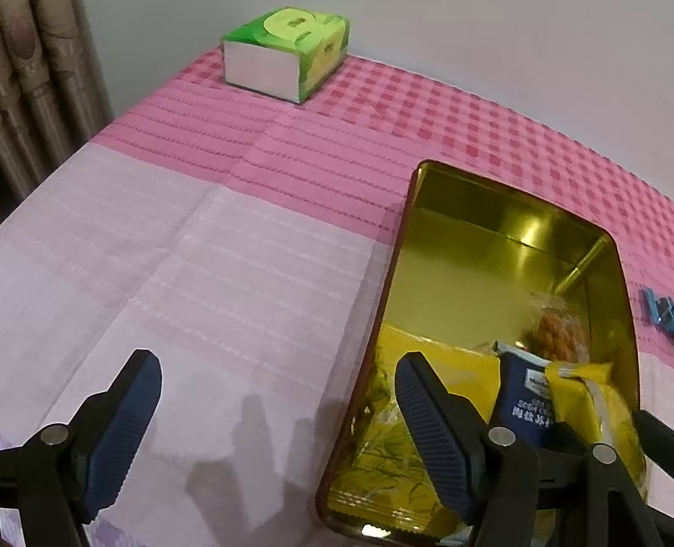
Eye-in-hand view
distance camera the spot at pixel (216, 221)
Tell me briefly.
The spot at pixel (216, 221) sits 26.9 centimeters from the camera.

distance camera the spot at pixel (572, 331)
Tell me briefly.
The spot at pixel (572, 331) sits 23.3 centimeters from the camera.

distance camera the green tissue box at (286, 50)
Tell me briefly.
The green tissue box at (286, 50) sits 32.6 centimeters from the camera.

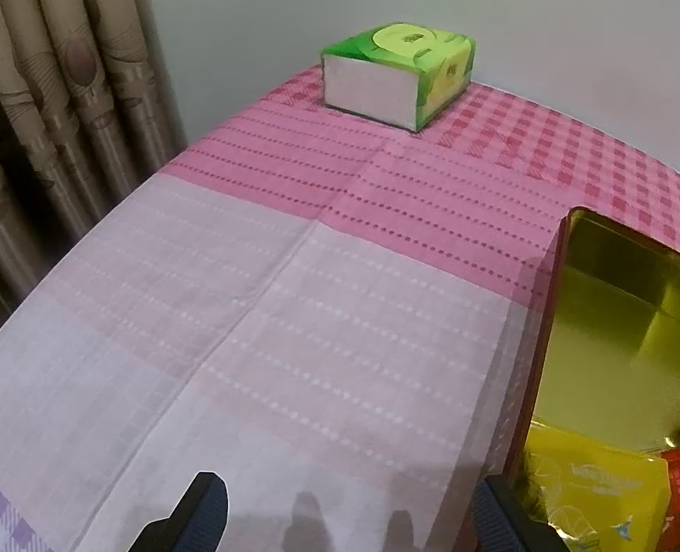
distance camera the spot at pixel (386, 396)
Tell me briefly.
The spot at pixel (386, 396) sits 19.6 centimeters from the camera.

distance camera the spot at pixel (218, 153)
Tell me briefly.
The spot at pixel (218, 153) sits 33.3 centimeters from the camera.

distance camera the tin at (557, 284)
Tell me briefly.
The tin at (557, 284) sits 17.9 centimeters from the camera.

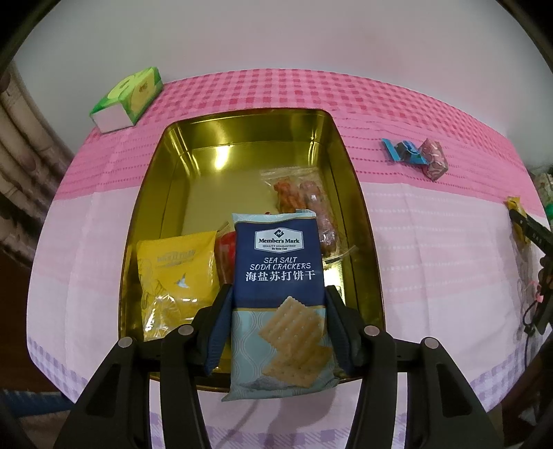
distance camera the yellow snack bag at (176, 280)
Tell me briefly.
The yellow snack bag at (176, 280) sits 12.6 centimeters from the camera.

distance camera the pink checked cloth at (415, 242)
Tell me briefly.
The pink checked cloth at (415, 242) sits 18.3 centimeters from the camera.

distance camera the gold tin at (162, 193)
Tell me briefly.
The gold tin at (162, 193) sits 18.5 centimeters from the camera.

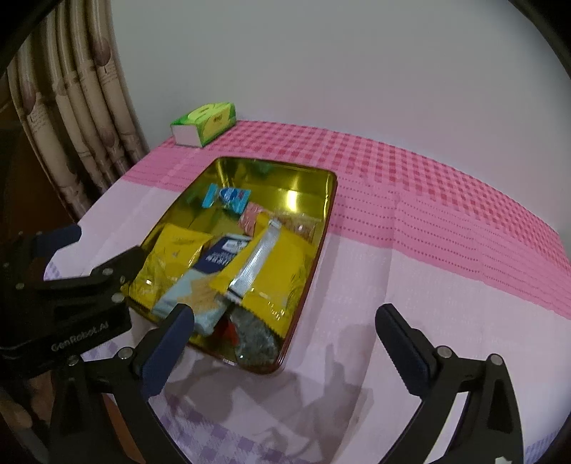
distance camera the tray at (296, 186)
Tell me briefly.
The tray at (296, 186) sits 29.8 centimeters from the camera.

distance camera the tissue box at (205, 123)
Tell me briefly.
The tissue box at (205, 123) sits 39.8 centimeters from the camera.

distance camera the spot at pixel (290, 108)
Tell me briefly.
The spot at pixel (290, 108) sits 44.5 centimeters from the camera.

